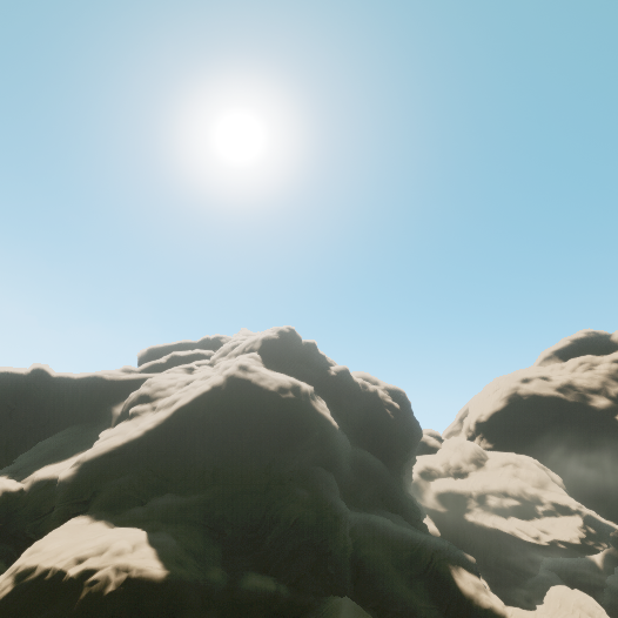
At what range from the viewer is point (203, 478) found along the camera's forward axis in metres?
33.1

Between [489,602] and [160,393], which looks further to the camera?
[160,393]

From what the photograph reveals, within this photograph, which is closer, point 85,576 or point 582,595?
point 85,576

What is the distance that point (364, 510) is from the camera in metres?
42.8

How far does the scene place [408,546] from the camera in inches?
1454

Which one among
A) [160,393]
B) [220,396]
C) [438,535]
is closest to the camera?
[220,396]

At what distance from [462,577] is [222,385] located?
95.0ft

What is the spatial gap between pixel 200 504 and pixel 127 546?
864 cm

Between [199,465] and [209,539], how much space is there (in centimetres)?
722

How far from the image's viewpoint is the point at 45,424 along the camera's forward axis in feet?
146

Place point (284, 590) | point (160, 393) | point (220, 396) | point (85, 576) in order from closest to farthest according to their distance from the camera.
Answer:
point (85, 576), point (284, 590), point (220, 396), point (160, 393)

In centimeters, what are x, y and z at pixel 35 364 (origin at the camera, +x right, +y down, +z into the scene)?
(-3237, 697, 4528)

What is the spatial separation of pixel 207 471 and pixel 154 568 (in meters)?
11.8

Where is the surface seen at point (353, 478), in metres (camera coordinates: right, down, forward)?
(5.15, 20.04, 43.28)

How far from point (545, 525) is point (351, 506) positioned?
135 ft

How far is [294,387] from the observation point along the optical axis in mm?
40897

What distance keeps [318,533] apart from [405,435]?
97.3 feet

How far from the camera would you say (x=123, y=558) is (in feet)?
69.5

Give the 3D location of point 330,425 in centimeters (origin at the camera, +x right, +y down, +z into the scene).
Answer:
(241, 1309, 4087)

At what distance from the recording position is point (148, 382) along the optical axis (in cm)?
4350

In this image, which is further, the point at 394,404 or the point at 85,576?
the point at 394,404

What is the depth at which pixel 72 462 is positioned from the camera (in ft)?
107

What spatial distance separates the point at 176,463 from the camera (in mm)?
33148
